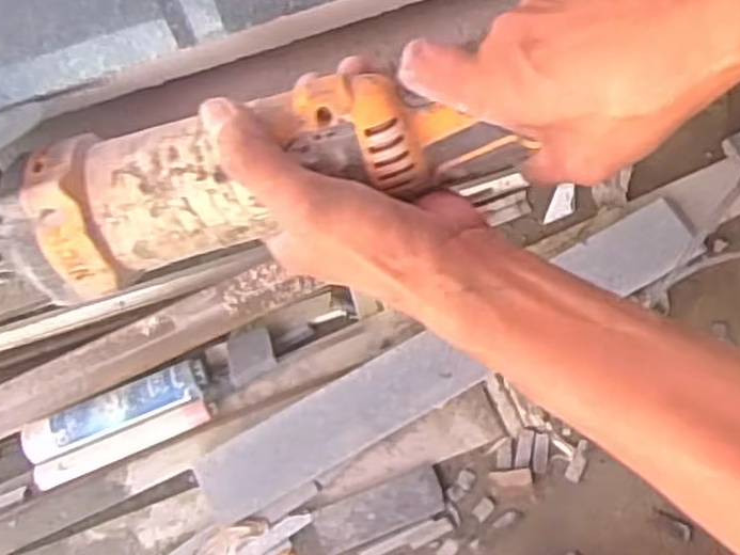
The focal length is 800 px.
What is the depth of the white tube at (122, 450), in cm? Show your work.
Edge pixels: (33, 481), (207, 410)
Actual span: about 26.0 cm
Span in pixels = sqrt((207 - 33)^2 + (481 - 410)^2) = 188 px
Depth = focal length * actual span / span in pixels = 800 * 26.0 / 188 = 110.6 cm
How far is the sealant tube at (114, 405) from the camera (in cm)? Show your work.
Edge pixels: (22, 449), (205, 372)
Actual span: about 27.6 cm
Span in pixels = sqrt((205 - 22)^2 + (449 - 372)^2) = 199 px
Depth = focal length * actual span / span in pixels = 800 * 27.6 / 199 = 111.0 cm
